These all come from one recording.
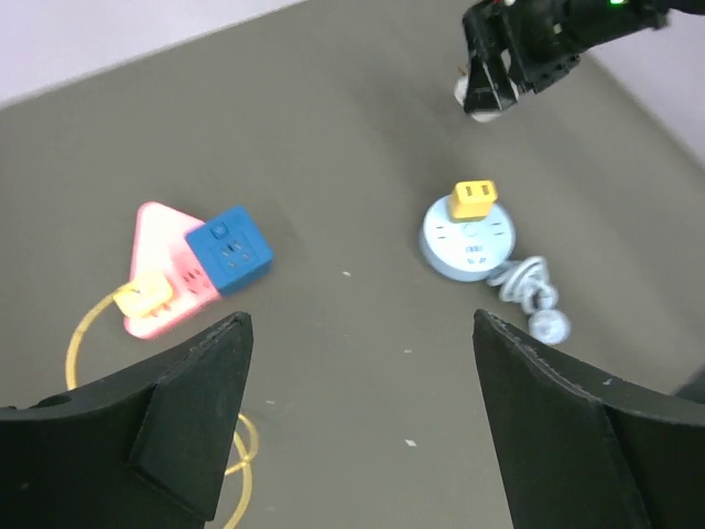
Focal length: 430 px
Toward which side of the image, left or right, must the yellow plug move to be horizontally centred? Right
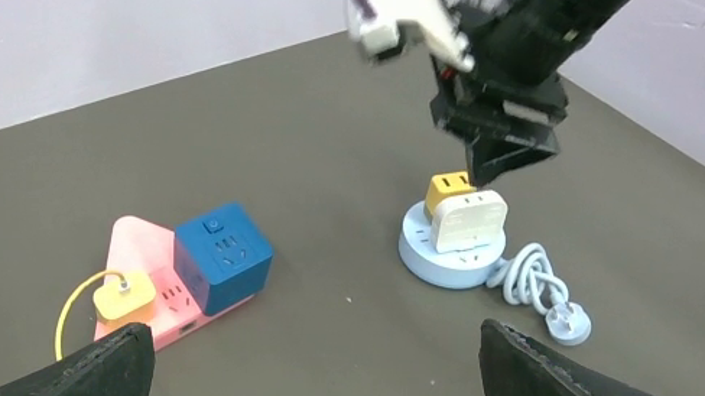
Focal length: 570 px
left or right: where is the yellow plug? Left
